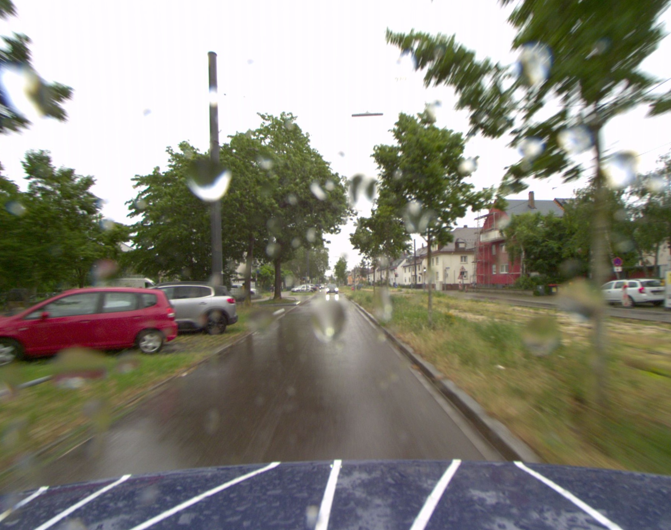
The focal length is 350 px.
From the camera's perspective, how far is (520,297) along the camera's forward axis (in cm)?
3354

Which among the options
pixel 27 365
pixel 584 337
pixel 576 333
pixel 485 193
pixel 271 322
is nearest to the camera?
pixel 27 365

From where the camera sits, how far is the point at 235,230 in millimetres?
16854

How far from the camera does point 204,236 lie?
22.5m

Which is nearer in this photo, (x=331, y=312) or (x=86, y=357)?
(x=86, y=357)

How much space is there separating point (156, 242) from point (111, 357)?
833 inches

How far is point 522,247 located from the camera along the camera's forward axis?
37837 millimetres

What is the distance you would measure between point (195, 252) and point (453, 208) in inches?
804

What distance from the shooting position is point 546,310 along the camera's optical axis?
17461mm

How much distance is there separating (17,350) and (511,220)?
43362mm

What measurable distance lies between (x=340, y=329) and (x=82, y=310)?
7623 millimetres

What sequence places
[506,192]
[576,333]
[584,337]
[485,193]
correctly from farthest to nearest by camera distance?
1. [576,333]
2. [584,337]
3. [485,193]
4. [506,192]

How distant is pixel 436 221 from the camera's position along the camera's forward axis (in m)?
9.03

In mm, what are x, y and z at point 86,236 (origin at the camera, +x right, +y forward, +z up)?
(-10184, 14594, 1138)

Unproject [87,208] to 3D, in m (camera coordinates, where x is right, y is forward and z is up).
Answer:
(-9.82, 14.22, 2.23)

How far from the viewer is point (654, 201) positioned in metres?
23.7

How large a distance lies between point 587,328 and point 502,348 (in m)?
6.31

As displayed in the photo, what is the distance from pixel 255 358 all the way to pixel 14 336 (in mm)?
4499

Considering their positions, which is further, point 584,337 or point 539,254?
point 539,254

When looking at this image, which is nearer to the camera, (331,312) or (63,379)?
(63,379)

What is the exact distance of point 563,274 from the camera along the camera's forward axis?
34.8m

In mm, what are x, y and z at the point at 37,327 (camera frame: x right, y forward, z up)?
(-5699, 6737, -1204)

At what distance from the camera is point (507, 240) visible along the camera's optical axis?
4007cm
